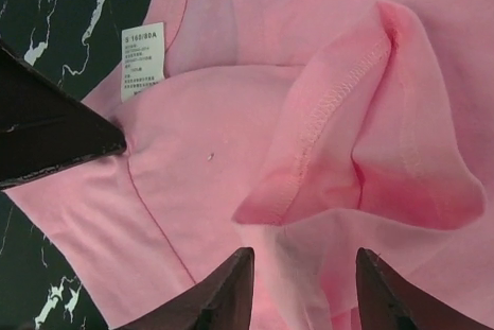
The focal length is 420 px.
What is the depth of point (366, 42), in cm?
17.2
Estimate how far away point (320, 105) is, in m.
0.167
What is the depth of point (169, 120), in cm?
23.1
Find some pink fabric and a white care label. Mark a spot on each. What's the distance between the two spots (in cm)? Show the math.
Pink fabric: at (423, 103), depth ≈ 16.0 cm
White care label: at (142, 44), depth ≈ 23.5 cm
Offset in the image plane ≈ 14.8 cm
Depth offset = 23.5 − 16.0 = 7.5 cm
Total distance = √(offset in the image plane² + depth offset²) = √(14.8² + 7.5²) = 16.6 cm
